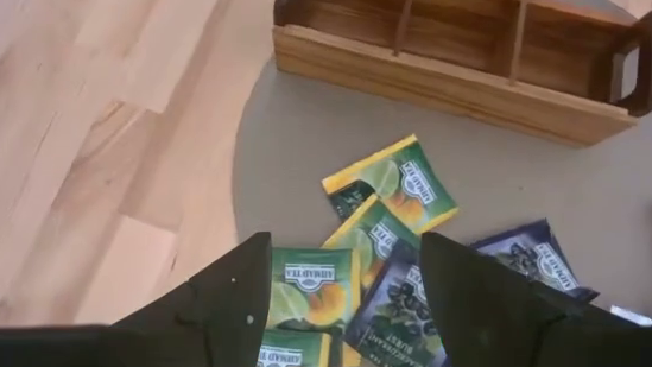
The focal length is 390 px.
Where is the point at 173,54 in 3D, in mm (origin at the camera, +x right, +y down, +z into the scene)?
(-119, -101, 297)

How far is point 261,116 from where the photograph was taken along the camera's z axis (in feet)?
0.941

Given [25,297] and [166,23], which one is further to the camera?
[166,23]

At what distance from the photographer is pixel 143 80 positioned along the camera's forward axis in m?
0.290

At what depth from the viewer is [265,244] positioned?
0.312ft

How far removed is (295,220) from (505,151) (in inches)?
6.44

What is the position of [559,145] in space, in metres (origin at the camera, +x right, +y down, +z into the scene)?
(0.175, -0.029, 0.293)

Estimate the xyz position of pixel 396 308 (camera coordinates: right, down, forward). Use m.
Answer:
(0.044, 0.079, 0.245)

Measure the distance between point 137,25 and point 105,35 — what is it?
0.085 ft

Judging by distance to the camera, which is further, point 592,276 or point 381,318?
point 592,276

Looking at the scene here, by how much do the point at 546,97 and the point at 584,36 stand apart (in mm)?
76

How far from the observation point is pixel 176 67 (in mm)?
294

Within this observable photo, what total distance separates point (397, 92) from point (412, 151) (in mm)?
46

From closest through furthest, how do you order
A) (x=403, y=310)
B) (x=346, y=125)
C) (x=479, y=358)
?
(x=479, y=358) → (x=403, y=310) → (x=346, y=125)

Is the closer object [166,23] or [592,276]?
[592,276]

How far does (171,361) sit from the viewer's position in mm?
45

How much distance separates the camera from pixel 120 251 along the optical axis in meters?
0.257

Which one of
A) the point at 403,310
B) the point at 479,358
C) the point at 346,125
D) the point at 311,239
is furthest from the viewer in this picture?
the point at 346,125

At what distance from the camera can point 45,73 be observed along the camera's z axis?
0.943 feet

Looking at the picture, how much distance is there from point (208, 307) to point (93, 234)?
0.242 meters

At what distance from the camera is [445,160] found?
0.936 feet

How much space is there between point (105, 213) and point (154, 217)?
3.5cm

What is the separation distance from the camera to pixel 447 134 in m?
0.291
